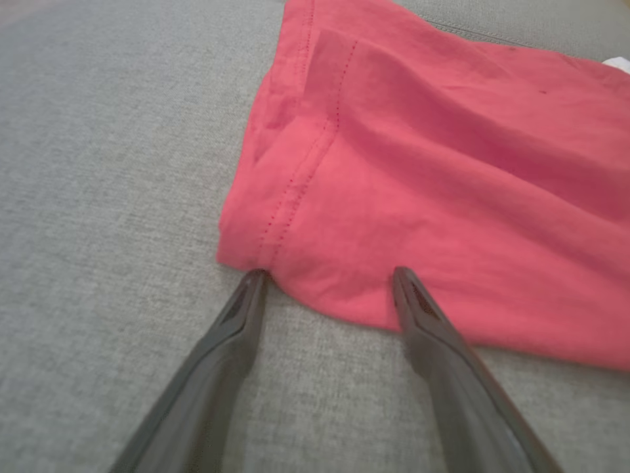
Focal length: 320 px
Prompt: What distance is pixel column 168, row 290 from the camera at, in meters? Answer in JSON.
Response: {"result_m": 0.095}

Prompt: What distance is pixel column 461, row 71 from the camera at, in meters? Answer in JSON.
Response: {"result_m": 0.183}

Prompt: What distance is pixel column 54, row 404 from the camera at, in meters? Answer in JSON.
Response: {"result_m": 0.076}

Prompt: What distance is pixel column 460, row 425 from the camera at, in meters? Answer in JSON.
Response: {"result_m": 0.062}

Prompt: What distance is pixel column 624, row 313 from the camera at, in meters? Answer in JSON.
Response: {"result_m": 0.093}

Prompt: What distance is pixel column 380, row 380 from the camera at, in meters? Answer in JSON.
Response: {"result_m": 0.084}

